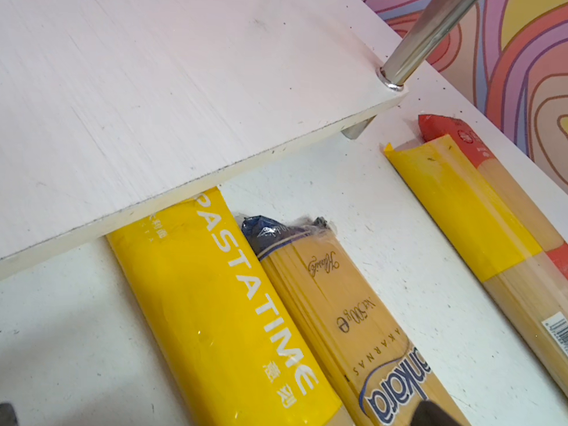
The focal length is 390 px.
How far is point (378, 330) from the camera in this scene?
27.2cm

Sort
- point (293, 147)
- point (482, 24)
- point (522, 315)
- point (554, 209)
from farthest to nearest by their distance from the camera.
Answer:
point (482, 24) → point (554, 209) → point (522, 315) → point (293, 147)

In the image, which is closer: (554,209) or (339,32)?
(339,32)

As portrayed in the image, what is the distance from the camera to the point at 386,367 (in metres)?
0.257

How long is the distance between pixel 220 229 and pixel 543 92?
64.6 centimetres

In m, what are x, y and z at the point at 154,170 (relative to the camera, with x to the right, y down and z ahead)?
(-0.067, -0.020, 0.189)

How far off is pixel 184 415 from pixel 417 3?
29.92 inches

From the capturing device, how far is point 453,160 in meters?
0.454

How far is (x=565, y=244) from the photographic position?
1.554 feet

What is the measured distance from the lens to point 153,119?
0.209 m

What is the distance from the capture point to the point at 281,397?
0.662ft

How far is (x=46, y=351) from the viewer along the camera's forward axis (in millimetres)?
175

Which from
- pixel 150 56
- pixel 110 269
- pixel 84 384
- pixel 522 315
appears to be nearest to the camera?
pixel 84 384

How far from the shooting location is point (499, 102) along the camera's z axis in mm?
725

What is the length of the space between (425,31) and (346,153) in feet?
0.393

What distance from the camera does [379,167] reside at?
43.5cm

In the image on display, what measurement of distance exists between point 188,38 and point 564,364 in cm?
38.6

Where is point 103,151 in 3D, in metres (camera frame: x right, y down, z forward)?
(-0.089, -0.028, 0.178)

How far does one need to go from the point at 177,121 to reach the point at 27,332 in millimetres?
132

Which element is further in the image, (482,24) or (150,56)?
(482,24)

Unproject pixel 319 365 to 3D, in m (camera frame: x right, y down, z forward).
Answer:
(0.018, 0.083, 0.237)

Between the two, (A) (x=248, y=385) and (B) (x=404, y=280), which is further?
(B) (x=404, y=280)

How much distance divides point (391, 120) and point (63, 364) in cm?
44.7
